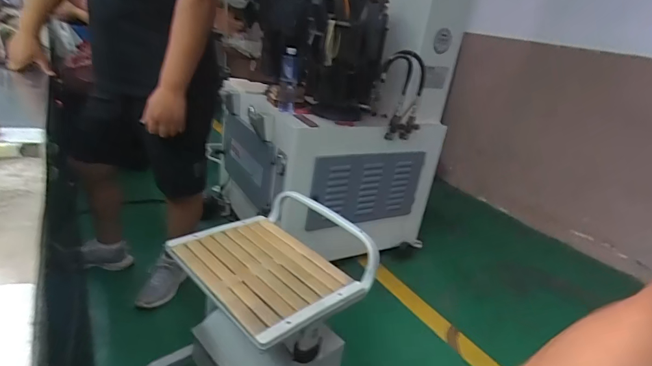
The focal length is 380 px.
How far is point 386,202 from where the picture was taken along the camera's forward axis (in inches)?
65.39

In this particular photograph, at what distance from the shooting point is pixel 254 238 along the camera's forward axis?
0.96 m

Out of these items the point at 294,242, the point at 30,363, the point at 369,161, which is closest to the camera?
the point at 30,363

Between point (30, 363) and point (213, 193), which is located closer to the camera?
point (30, 363)

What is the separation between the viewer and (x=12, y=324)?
1.000ft

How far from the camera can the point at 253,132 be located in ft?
5.24

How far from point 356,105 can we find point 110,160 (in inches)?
35.48

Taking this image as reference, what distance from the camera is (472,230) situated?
2051 millimetres

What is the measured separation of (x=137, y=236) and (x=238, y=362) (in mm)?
1464

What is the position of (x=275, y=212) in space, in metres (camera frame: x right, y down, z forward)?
(-0.148, 0.087, 1.132)

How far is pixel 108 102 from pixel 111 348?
2.488 ft

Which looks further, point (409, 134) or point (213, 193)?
point (213, 193)

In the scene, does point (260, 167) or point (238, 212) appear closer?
point (260, 167)

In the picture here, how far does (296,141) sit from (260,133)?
20.5 centimetres

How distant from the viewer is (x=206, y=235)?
94.9cm

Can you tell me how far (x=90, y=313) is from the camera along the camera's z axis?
1.25 meters

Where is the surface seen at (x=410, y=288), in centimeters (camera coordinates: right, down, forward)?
(36.5, 45.7, 166.8)

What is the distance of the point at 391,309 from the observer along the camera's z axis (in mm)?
1567

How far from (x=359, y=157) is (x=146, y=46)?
81.7 centimetres

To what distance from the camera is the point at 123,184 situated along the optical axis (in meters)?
1.90

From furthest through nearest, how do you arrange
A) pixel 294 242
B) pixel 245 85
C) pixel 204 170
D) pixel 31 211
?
pixel 245 85 → pixel 204 170 → pixel 294 242 → pixel 31 211

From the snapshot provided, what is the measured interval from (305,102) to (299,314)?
1.06 meters

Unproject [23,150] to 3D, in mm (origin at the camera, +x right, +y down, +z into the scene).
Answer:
(-462, -49, 588)
